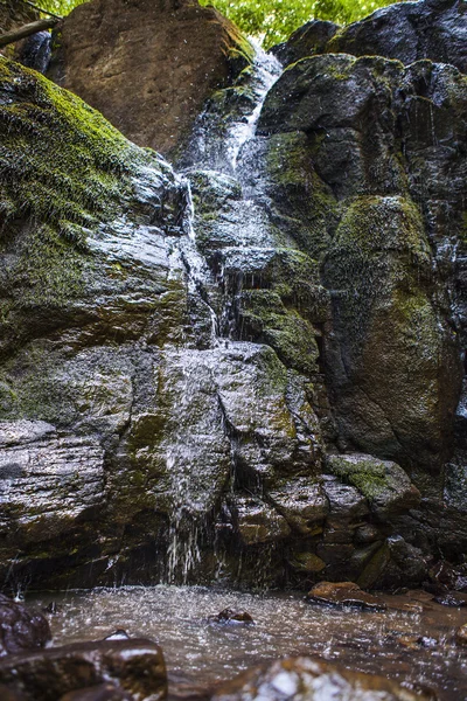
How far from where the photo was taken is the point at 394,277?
7.04m

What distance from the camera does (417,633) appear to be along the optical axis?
4.07m

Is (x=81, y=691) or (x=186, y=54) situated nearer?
(x=81, y=691)

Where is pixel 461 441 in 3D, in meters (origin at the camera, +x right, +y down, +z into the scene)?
(3.43, 1.36, 7.12)

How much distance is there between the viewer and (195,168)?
9633 mm

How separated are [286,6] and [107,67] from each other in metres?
6.51

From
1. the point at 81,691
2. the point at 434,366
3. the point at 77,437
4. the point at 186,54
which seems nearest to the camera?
the point at 81,691

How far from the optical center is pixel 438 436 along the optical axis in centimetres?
677

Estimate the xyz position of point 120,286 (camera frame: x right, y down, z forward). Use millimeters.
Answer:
(-1347, -761, 5664)

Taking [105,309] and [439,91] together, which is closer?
[105,309]

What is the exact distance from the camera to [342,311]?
7336 millimetres

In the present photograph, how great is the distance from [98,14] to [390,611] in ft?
45.6

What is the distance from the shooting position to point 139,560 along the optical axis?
476 cm

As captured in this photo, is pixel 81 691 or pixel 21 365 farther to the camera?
pixel 21 365

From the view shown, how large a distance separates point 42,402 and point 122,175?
11.6ft

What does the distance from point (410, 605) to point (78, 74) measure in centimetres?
1273

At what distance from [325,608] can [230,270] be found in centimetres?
442

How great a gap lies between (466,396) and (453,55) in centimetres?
693

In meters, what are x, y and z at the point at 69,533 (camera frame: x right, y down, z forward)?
(-1.47, 1.63, 4.24)

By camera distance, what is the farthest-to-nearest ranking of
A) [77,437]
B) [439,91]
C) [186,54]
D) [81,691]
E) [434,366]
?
[186,54], [439,91], [434,366], [77,437], [81,691]

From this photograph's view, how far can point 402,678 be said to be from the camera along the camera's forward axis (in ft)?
9.74

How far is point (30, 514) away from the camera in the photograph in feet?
13.1

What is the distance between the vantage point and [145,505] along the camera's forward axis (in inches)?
185
